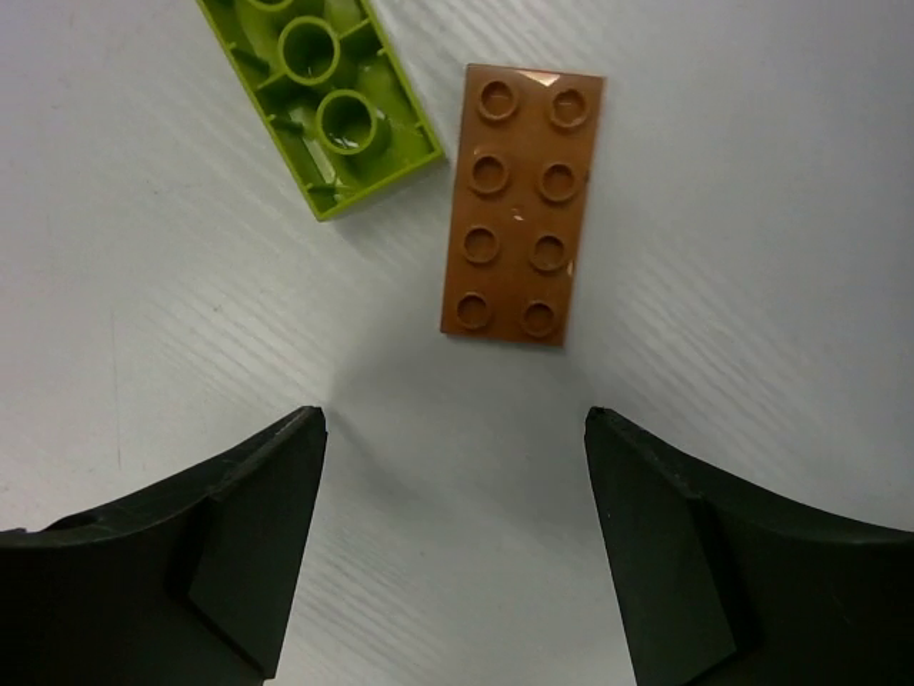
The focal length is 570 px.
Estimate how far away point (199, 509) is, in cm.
8.2
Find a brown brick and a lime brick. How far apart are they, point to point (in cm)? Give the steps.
Brown brick: at (520, 202), depth ≈ 13.4 cm
Lime brick: at (322, 93), depth ≈ 13.3 cm
Offset across the image ≈ 5.4 cm
Depth offset = 13.4 - 13.3 = 0.1 cm
Total distance = √(offset across the image² + depth offset²) = √(5.4² + 0.1²) = 5.4 cm
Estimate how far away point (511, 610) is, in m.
0.170
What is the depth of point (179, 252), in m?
0.148
